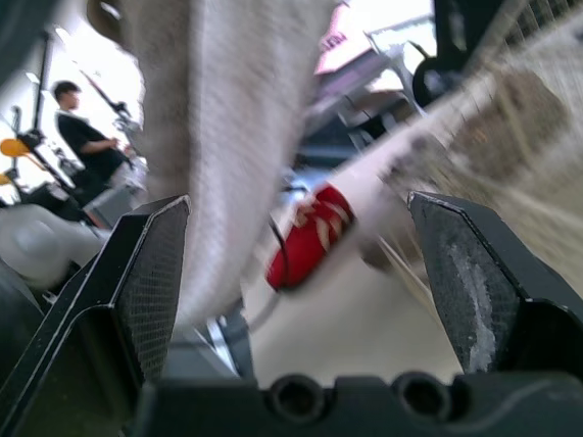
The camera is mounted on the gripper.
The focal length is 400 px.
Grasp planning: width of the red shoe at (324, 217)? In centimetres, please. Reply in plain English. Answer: Edge to edge, the red shoe at (324, 217) spans 5.7 cm.
